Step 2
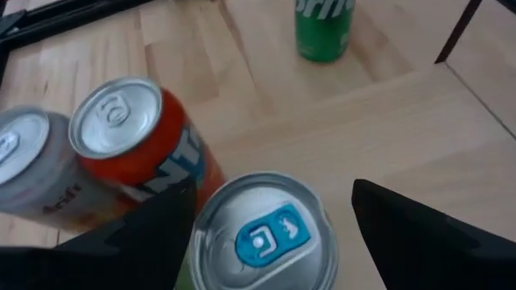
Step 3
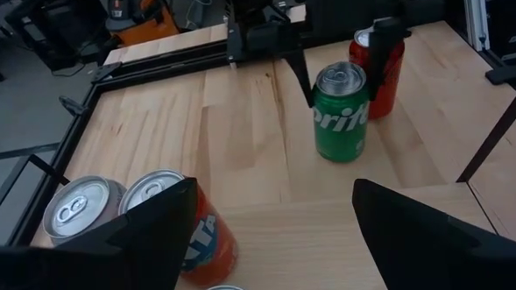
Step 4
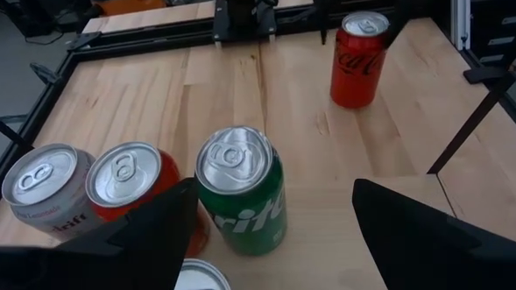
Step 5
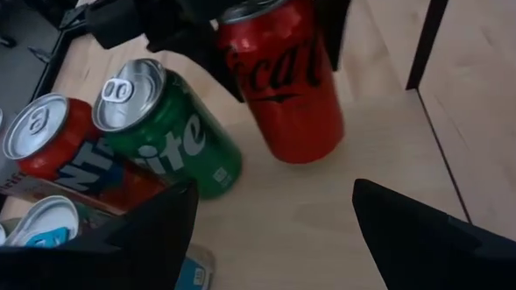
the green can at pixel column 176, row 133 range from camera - 18 centimeters
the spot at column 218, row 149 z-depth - 22 centimeters
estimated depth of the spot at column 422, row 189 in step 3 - 30 centimeters
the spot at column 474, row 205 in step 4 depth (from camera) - 32 centimeters
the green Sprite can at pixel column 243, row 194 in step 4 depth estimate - 18 centimeters
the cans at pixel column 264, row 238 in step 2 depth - 10 centimeters
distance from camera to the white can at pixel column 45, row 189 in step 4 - 20 centimeters
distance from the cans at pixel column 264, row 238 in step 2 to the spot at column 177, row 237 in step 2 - 3 centimeters
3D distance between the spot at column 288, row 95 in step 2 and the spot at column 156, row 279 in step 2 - 30 centimeters
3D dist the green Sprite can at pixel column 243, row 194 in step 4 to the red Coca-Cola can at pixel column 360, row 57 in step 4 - 26 centimeters
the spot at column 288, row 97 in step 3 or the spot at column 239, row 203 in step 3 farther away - the spot at column 288, row 97 in step 3
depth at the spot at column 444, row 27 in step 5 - 32 centimeters
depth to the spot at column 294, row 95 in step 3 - 49 centimeters
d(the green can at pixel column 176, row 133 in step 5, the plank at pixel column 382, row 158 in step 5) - 16 centimeters
